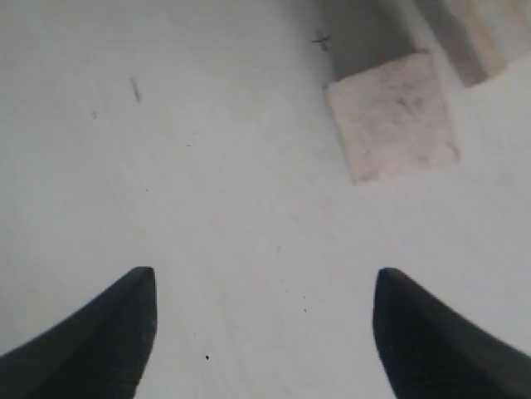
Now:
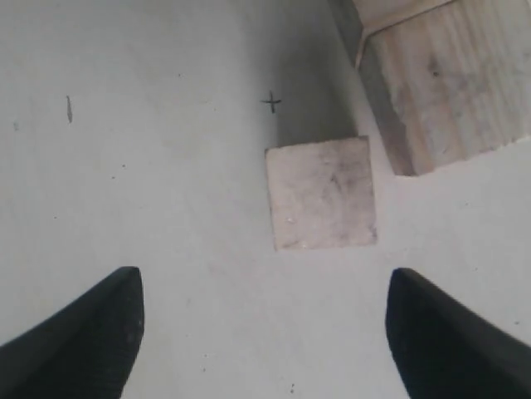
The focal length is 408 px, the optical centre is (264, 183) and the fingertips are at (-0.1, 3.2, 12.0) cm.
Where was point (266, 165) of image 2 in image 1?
[328, 103]
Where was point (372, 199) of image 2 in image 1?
[446, 115]
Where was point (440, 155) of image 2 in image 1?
[511, 48]
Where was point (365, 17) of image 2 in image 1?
out of view
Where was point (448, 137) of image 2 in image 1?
[516, 26]
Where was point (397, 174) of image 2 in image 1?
[466, 82]
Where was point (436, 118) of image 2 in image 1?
[498, 9]
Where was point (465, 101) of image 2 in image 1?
out of view
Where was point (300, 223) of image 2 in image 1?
[375, 153]
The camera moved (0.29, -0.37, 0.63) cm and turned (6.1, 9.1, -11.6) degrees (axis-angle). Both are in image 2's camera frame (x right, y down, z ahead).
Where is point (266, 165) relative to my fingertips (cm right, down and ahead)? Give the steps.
Same point in image 1: (328, 103)
Lens distortion: small
With the camera's turn undone = (328, 103) rotated by (-6.1, -9.1, 11.6) degrees = (273, 156)
Disparity in y = 156 − 165 = -9 px, too small to triangulate
Depth ≈ 15.6 cm
Right of the camera = (x − centre x) × depth ÷ focal length = (266 − 264) × 15.6 ÷ 408 = 0.1 cm
Down from the camera = (y − centre y) × depth ÷ focal length = (165 − 183) × 15.6 ÷ 408 = -0.7 cm
From the fingertips = (right, down, depth) − fingertips = (0.1, -0.7, 15.6) − (-0.1, 3.2, 12.0) = (0.2, -3.9, 3.6) cm
Between the fingers? no
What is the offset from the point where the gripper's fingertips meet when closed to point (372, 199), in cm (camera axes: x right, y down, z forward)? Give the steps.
Same point in image 1: (446, 115)
Lens distortion: small
With the camera's turn undone = (446, 115) rotated by (-6.1, -9.1, 11.6) degrees = (377, 191)
Disparity in y = 191 − 199 = -8 px, too small to triangulate
Depth ≈ 14.9 cm
Right of the camera = (x − centre x) × depth ÷ focal length = (372 − 264) × 14.9 ÷ 408 = 3.9 cm
Down from the camera = (y − centre y) × depth ÷ focal length = (199 − 183) × 14.9 ÷ 408 = 0.6 cm
From the fingertips = (right, down, depth) − fingertips = (3.9, 0.6, 14.9) − (-0.1, 3.2, 12.0) = (4.0, -2.6, 2.9) cm
Between the fingers? no
